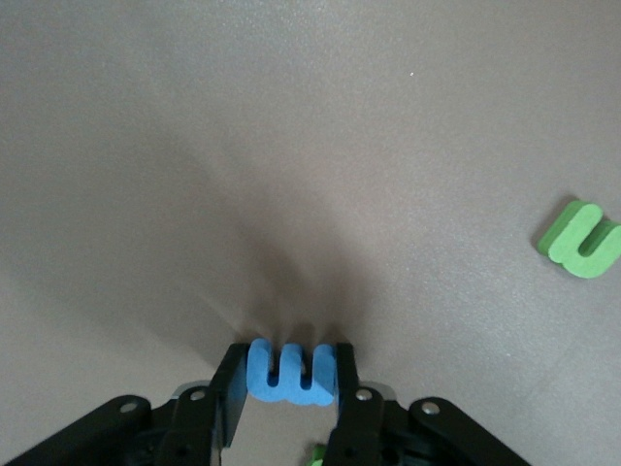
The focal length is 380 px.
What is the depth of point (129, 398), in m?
0.11
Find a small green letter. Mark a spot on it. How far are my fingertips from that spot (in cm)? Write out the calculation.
Where the fingertips would meet: at (290, 379), depth ~ 16.4 cm
Small green letter: at (583, 243), depth ~ 13.9 cm
Forward = object depth - fingertip depth = 13.9 - 16.4 = -2.5 cm
Right of the fingertips ~ 11.1 cm
Down from the fingertips ~ -6.0 cm
Straight-line distance = sqrt(forward**2 + right**2 + down**2) = sqrt((-2.5)**2 + 11.1**2 + (-6.0)**2) = 12.9 cm
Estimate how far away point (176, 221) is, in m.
0.14
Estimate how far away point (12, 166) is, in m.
0.14
